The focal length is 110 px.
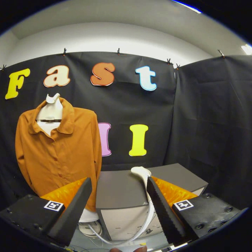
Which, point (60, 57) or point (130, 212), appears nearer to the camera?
point (130, 212)

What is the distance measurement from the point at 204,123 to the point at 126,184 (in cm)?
80.0

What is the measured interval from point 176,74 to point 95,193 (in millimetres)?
1343

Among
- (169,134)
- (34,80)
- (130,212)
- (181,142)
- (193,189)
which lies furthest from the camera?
(169,134)

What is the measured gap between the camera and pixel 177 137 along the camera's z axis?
101.7 cm

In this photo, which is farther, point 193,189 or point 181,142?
point 181,142

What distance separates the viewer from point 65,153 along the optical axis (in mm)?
426

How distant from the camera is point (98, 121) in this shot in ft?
2.85

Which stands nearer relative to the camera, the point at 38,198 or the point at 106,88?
the point at 38,198

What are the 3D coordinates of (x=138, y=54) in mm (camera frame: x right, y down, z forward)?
(128, -807, 918)

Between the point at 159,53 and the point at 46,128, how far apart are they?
130.0 centimetres

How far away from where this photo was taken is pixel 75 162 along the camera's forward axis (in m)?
0.43

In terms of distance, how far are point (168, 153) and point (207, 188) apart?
58.5cm

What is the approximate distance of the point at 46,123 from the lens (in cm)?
41.2

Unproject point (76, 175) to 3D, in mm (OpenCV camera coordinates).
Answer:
(-220, 253, 433)

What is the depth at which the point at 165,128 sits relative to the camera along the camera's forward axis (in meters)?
1.04

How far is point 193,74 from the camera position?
0.86m

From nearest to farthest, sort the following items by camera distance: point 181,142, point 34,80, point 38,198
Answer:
point 38,198
point 34,80
point 181,142

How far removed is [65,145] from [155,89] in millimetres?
882

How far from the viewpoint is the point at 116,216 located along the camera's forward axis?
308 millimetres

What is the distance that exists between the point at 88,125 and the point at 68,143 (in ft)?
0.40

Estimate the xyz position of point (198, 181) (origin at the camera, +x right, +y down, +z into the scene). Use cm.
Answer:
(36.0, 30.4, 41.8)

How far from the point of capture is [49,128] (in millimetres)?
408
